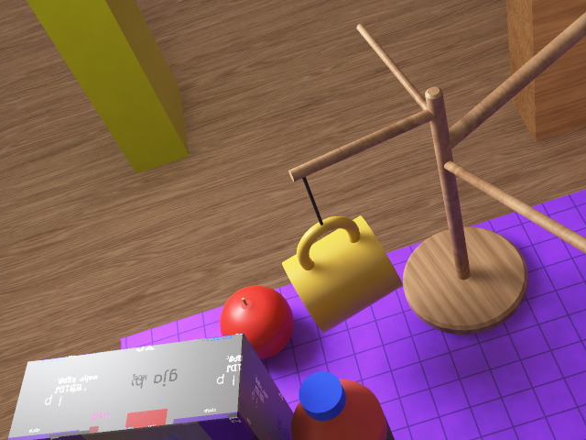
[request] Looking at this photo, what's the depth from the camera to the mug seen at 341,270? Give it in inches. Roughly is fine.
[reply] 24
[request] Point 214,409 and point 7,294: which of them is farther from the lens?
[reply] point 7,294
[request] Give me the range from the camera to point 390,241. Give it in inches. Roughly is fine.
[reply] 68
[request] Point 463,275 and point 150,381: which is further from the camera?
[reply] point 463,275
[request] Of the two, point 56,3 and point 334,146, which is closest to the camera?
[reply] point 56,3
